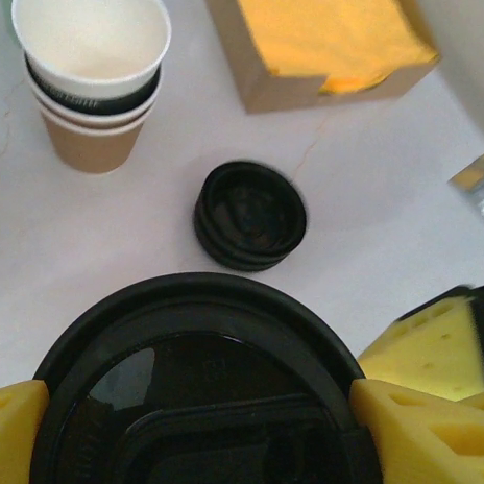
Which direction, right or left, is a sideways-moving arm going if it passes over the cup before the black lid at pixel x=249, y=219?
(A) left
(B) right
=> B
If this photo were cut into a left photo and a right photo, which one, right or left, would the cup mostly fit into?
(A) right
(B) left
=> B
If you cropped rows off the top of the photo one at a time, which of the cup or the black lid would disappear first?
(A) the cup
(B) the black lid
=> A
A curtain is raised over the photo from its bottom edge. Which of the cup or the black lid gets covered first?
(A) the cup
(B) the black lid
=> B
